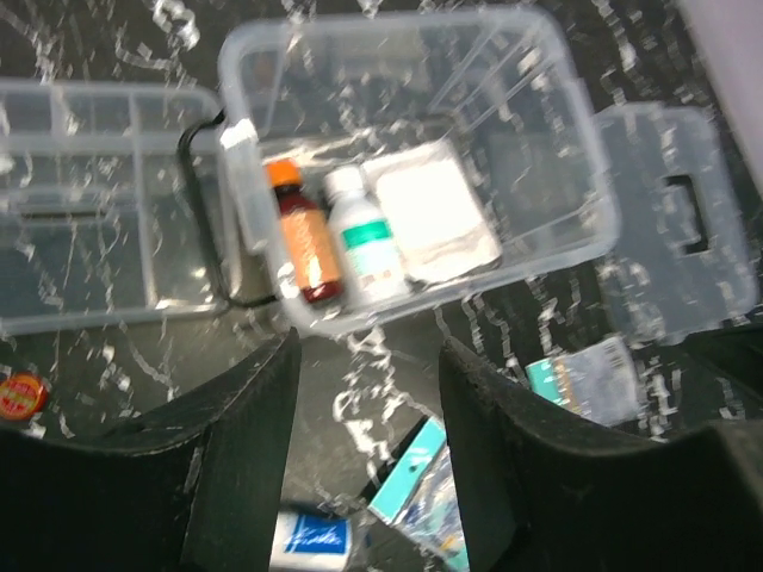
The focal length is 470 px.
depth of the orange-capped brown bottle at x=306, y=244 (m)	0.31
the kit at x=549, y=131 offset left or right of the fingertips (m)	right 0.12
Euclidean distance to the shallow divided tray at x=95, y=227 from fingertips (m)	0.25
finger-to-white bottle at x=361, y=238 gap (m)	0.18
